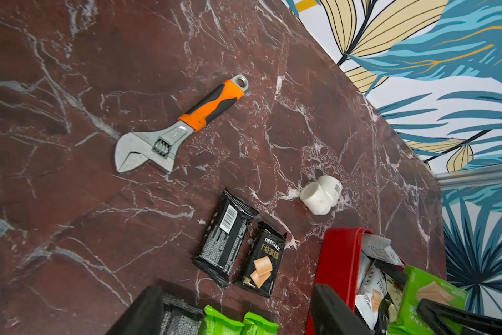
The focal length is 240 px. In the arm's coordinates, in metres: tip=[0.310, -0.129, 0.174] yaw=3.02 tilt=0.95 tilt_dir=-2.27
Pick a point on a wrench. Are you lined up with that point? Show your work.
Wrench: at (176, 127)
Going straight down, the gripper lands at: (129, 259)
Gap right in the picture ≈ 0.031 m
Gap up in the picture ≈ 0.126 m
Picture right, in the arm's axes = (cos(yaw), sin(yaw)) = (cos(3.02), sin(3.02)) = (-0.993, 0.121)
Picture up, in the arm's axes = (-sin(yaw), cos(yaw)) = (-0.121, -0.993)
Move = gap right × picture right + gap up × picture up = 0.031 × (-0.993, 0.121) + 0.126 × (-0.121, -0.993) = (-0.046, -0.121) m
Goal = tip + move = (0.310, -0.129) + (-0.046, -0.121) = (0.264, -0.250) m
Length of the move = √((-0.046)² + (-0.121)²) = 0.129 m
Lined up (within 0.02 m)? 0.129 ≥ 0.02, so no
